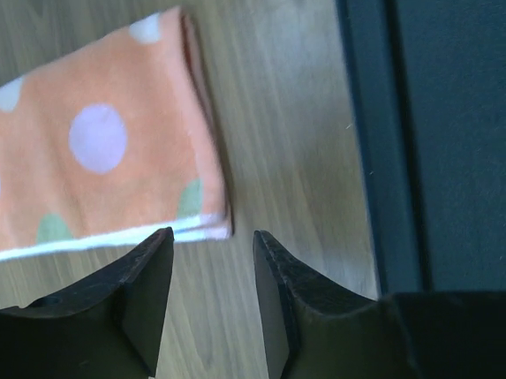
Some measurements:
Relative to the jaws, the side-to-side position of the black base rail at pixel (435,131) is 9.5 cm to the right.
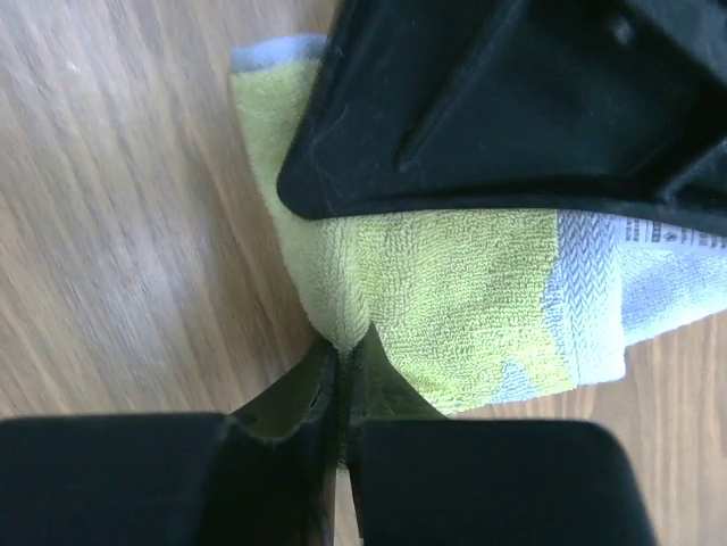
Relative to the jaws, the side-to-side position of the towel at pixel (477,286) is 4.1 cm to the right.
